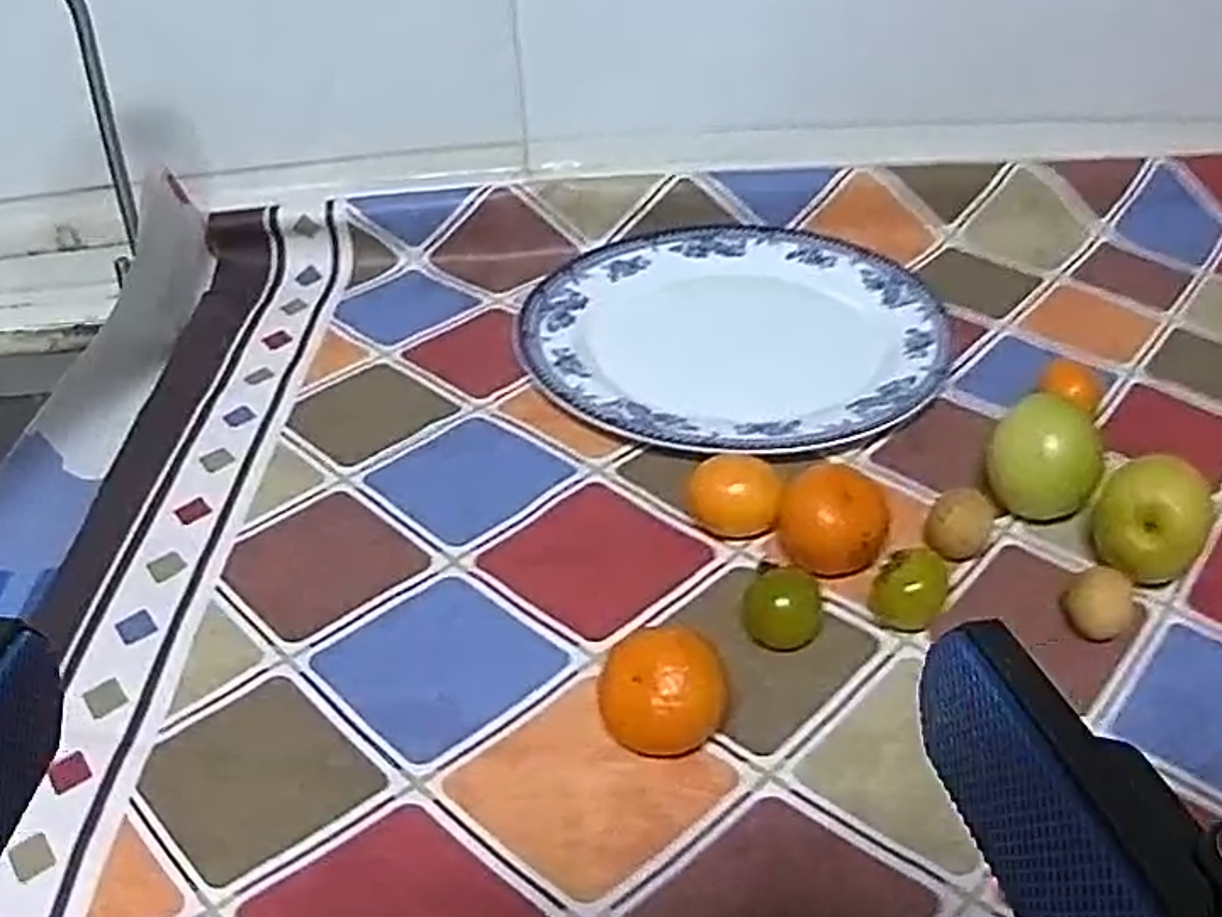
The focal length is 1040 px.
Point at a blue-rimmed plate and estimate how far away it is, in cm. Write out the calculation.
Location: (737, 338)
Edge pixels: (516, 330), (950, 351)
Apparent size = √((950 − 516)² + (351 − 330)²) = 435 px
Real size ≈ 21.7 cm
Distance = focal length × real size ÷ apparent size = 1040 × 21.7 ÷ 435 = 51.9 cm
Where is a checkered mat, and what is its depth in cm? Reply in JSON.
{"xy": [504, 877], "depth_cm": 27.1}
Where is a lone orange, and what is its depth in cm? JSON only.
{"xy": [661, 690], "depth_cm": 29.5}
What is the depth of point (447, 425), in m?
0.480
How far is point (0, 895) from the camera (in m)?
0.265
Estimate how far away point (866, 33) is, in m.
0.586
